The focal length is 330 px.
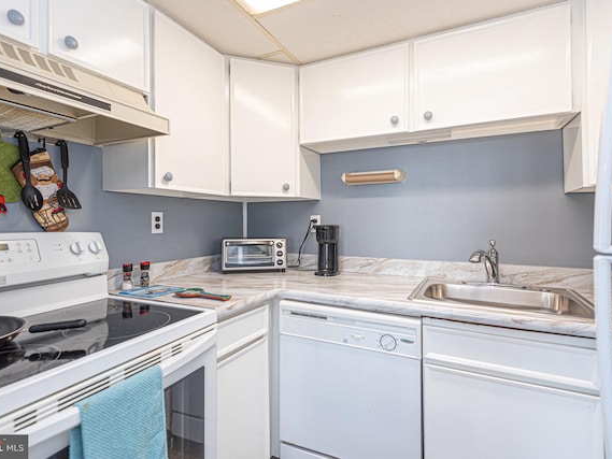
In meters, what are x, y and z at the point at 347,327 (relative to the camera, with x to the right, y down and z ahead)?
(0.18, 0.43, 1.45)

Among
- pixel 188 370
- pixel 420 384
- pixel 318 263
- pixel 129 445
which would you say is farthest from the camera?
pixel 318 263

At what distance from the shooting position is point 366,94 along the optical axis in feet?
5.84

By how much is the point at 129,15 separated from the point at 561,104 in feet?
5.92

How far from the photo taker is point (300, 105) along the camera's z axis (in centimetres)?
196

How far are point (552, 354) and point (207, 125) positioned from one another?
1.73 meters

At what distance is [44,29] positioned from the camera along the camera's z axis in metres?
1.03

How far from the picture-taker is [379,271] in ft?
6.81

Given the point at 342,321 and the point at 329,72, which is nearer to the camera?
the point at 342,321

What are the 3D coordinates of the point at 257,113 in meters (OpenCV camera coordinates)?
(-0.28, -0.67, 1.90)

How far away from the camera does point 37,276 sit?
3.69ft

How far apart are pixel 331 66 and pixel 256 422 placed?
1.88 meters

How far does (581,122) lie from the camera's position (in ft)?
4.61

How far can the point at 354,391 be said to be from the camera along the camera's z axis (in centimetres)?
145

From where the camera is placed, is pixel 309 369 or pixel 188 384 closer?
pixel 188 384

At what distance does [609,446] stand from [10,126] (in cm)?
192

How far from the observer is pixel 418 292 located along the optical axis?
1534mm

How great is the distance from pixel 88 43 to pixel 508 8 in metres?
1.71

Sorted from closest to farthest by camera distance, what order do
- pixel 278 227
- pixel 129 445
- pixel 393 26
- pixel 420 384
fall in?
1. pixel 129 445
2. pixel 420 384
3. pixel 393 26
4. pixel 278 227

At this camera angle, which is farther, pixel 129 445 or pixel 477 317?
pixel 477 317

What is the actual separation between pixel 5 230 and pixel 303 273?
1450mm

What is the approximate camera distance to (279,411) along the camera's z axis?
1617 millimetres

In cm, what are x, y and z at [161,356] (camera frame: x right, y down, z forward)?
(-42, 37, 96)
